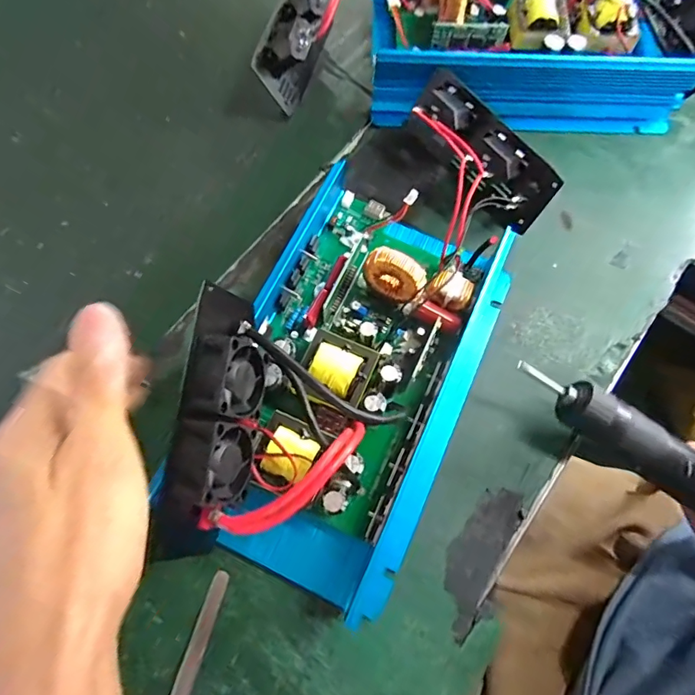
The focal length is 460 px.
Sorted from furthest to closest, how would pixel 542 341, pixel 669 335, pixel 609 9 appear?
pixel 669 335 → pixel 609 9 → pixel 542 341

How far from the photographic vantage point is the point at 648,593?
359mm

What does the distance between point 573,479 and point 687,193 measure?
0.888 feet

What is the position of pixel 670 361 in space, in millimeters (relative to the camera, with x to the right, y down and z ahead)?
(742, 33, 1059)

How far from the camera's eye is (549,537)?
1.354 feet

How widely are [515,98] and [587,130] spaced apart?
0.081 m

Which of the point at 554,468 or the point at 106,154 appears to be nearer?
the point at 554,468

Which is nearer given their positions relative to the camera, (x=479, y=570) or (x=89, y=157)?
(x=479, y=570)

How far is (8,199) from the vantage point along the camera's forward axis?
1.066 metres

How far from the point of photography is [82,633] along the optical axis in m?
0.145

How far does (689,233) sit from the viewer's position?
383 mm

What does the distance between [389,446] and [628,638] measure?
0.247m

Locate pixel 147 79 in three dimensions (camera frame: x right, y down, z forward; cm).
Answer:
(-46.8, -62.5, 107.7)

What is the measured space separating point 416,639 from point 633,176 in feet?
1.322

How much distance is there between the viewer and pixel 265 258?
0.367m

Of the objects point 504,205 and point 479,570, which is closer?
point 479,570

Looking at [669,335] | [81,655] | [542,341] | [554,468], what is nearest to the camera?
[81,655]

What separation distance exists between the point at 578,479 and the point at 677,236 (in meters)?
0.229

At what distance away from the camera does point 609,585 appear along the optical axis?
1.229ft

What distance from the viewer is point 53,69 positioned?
1016 mm

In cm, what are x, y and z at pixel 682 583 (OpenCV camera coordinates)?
(25.7, 18.1, 35.4)

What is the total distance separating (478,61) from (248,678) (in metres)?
0.464

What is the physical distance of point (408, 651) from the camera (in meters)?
0.280
